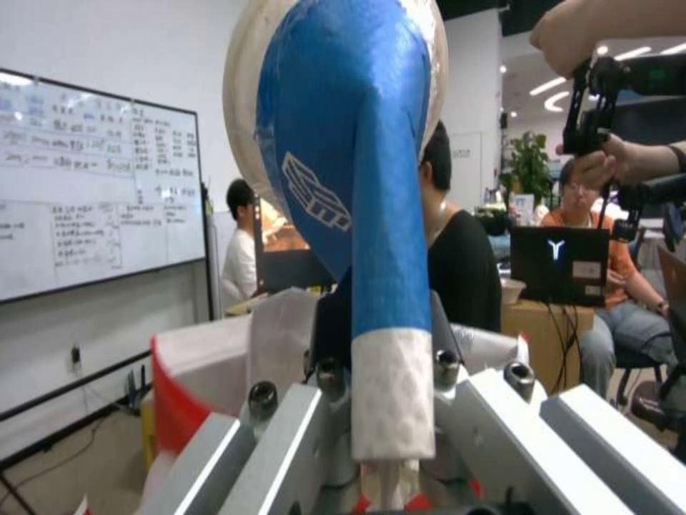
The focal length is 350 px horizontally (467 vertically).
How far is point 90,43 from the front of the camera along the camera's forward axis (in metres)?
2.095

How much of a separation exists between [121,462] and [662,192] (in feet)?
8.122

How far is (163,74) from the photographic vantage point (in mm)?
2496

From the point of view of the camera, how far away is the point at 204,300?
303.2cm

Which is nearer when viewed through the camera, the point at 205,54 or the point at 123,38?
the point at 123,38

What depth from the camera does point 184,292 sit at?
2.843 m

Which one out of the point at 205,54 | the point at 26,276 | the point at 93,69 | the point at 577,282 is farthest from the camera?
the point at 205,54

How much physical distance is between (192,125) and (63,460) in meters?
1.792

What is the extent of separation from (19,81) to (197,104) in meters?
1.150

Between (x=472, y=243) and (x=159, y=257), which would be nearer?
(x=472, y=243)

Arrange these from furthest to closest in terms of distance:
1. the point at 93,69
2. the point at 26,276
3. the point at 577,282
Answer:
the point at 93,69
the point at 26,276
the point at 577,282

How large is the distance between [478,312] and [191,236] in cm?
227.7

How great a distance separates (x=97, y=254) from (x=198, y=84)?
1.272 meters

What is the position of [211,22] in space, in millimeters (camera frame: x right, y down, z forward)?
(-1055, -1474, 2828)

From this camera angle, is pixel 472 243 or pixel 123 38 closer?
pixel 472 243

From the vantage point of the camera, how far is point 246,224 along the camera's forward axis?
83.71 inches

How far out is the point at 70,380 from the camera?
214.5 centimetres

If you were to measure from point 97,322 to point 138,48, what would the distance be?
1.401 m

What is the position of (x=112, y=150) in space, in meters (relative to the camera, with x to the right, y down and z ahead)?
(-1.386, -0.511, 2.104)

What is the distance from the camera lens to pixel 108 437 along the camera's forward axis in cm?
216.7

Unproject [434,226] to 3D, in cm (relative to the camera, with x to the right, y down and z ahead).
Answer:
(29.2, -8.3, 107.8)

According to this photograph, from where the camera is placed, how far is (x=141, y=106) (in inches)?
88.65

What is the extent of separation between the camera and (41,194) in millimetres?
1807
